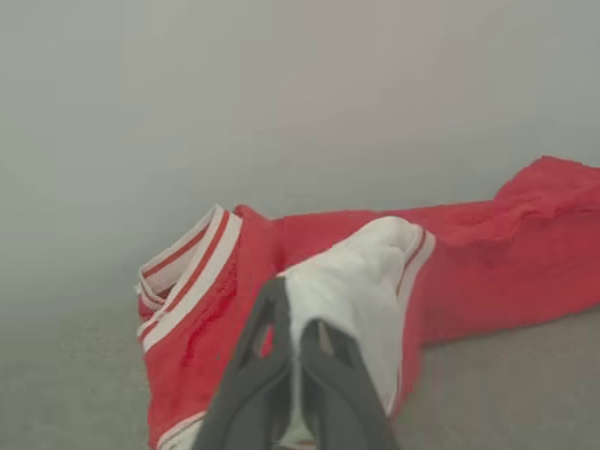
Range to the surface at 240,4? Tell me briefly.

The estimated depth of the surface at 240,4 from the camera is 407 mm.

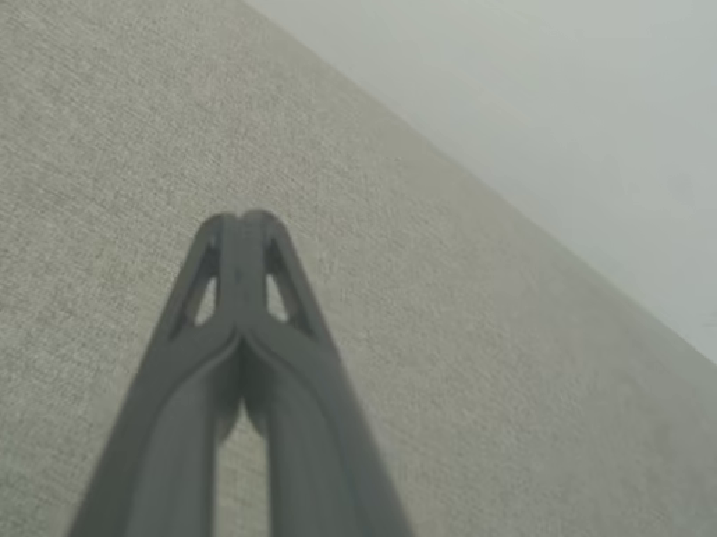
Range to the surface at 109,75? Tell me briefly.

The estimated depth of the surface at 109,75 from the camera is 272 mm.

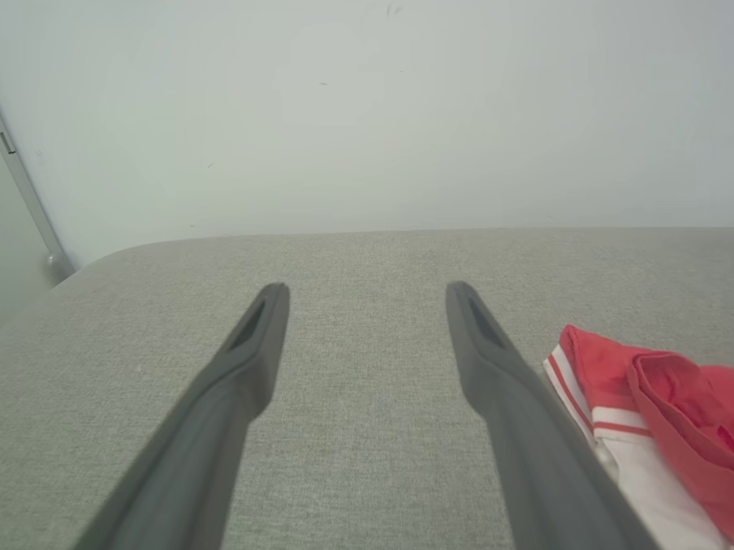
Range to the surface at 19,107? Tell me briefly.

The estimated depth of the surface at 19,107 from the camera is 672 mm.

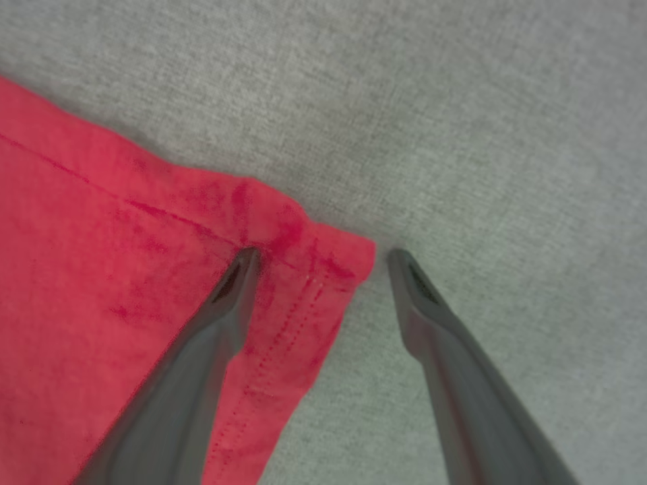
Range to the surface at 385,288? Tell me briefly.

The estimated depth of the surface at 385,288 from the camera is 103 mm.

